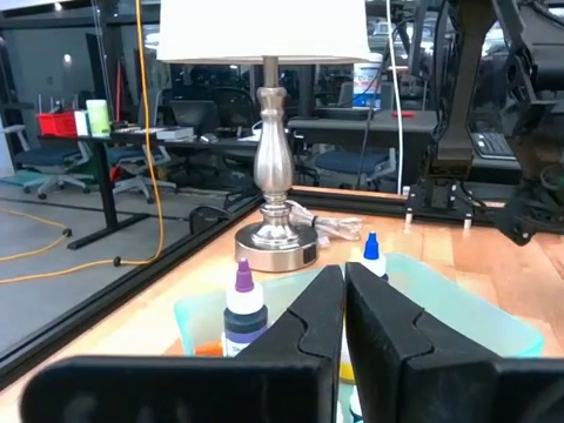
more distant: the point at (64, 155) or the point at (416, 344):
point at (64, 155)
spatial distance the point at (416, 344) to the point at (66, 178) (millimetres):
3866
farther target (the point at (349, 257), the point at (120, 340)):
point at (349, 257)
